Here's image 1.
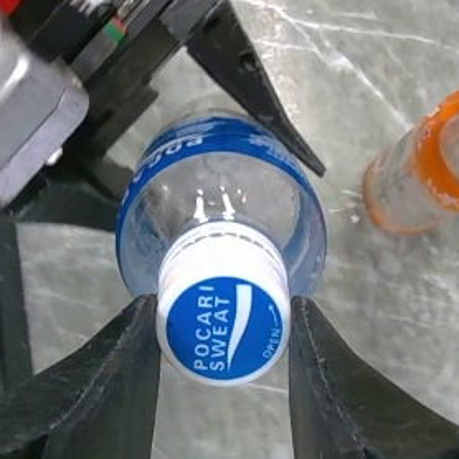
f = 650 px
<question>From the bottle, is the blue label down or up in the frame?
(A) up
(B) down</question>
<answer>B</answer>
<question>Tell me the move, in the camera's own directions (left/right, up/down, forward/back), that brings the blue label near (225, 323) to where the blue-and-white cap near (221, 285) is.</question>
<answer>0.0 inches to the left / 0.3 inches up / 0.1 inches back</answer>
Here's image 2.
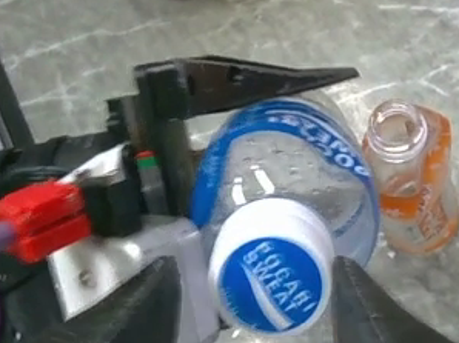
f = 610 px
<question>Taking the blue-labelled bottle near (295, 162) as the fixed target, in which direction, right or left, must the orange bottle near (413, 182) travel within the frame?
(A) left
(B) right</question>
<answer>A</answer>
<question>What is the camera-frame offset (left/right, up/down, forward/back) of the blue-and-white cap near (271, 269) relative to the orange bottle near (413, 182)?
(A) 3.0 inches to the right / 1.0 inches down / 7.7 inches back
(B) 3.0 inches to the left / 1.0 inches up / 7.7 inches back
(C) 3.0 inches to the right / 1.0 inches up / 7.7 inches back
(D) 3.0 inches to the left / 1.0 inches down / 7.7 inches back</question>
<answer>D</answer>
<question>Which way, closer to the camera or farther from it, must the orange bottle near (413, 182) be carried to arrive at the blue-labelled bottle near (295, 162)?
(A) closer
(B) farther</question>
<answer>A</answer>
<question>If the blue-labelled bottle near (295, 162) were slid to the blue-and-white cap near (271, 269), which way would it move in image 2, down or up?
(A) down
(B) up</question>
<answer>A</answer>
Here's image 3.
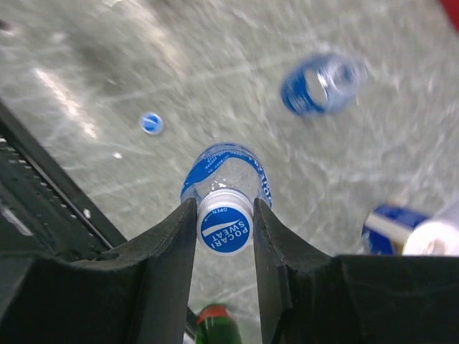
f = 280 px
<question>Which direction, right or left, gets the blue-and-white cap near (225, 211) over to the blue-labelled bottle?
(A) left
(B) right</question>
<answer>B</answer>
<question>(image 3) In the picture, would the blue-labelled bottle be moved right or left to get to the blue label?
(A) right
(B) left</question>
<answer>B</answer>
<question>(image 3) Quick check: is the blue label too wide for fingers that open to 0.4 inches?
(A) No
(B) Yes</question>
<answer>B</answer>
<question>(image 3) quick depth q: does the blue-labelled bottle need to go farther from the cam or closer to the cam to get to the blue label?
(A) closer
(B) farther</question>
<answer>A</answer>
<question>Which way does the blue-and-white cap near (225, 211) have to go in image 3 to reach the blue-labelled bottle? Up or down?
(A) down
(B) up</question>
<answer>B</answer>
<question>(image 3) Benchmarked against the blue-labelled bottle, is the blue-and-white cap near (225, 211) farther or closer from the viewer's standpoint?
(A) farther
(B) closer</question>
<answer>B</answer>
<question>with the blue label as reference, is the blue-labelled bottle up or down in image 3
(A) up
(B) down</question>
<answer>A</answer>
